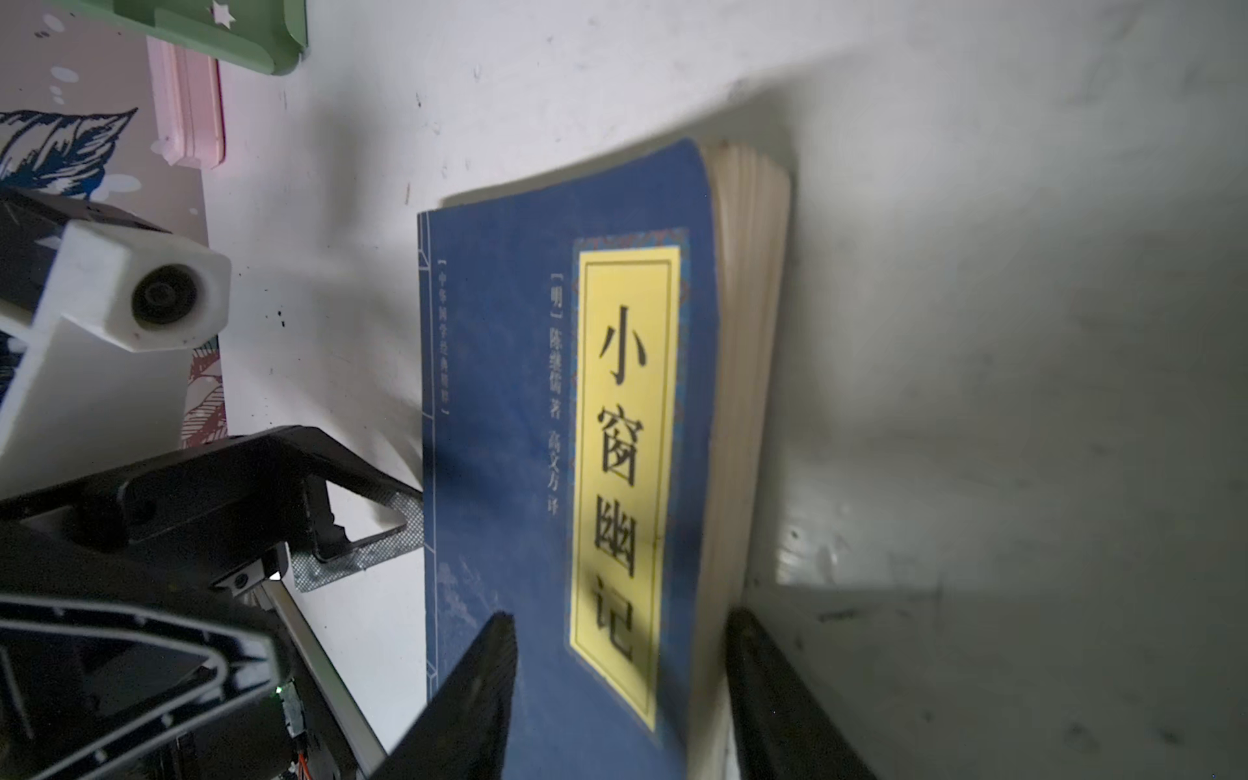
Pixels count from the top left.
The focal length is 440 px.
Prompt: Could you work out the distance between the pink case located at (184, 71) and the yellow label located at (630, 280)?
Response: About 45.7 cm.

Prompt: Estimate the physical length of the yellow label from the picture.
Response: 9.1 cm or so.

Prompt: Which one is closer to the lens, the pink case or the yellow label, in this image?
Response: That's the yellow label.

